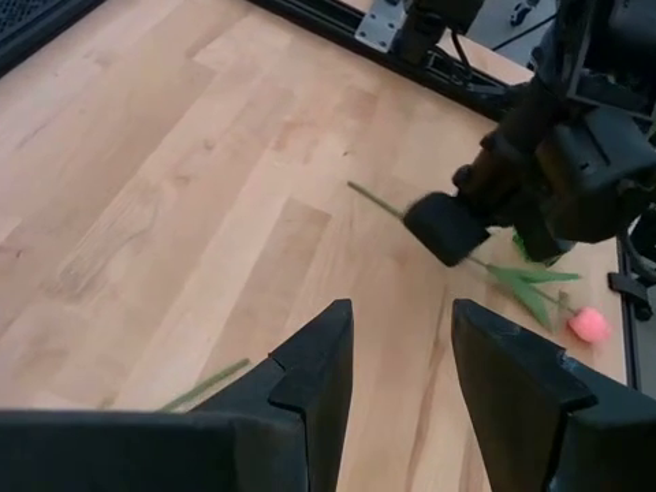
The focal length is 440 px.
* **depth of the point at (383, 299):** 43.9 cm
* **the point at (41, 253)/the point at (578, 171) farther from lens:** The point at (41, 253)
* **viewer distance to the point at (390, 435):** 37.3 cm
